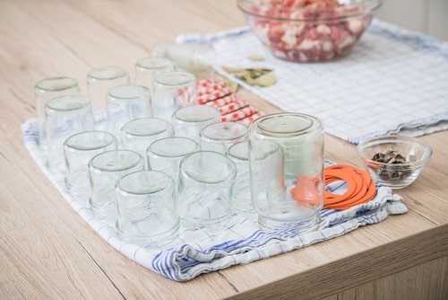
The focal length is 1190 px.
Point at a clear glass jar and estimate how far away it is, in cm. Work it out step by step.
Pixel: (287, 171)
Opposite edges: (285, 112), (289, 232)
Apparent span = √((289 − 285)² + (232 − 112)²) = 120 px
Actual span ≈ 15.8 cm
Distance from the camera = focal length × actual span ÷ apparent span = 1190 × 15.8 ÷ 120 = 156.7 cm
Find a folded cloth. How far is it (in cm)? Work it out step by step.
Pixel: (223, 237)
Opposite edges: (73, 207), (406, 210)
Apparent span = √((406 − 73)² + (210 − 207)²) = 333 px
Actual span ≈ 44.2 cm
Distance from the camera = focal length × actual span ÷ apparent span = 1190 × 44.2 ÷ 333 = 158.0 cm
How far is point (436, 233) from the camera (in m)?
1.591
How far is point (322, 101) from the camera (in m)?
2.051
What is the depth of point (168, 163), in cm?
165.5
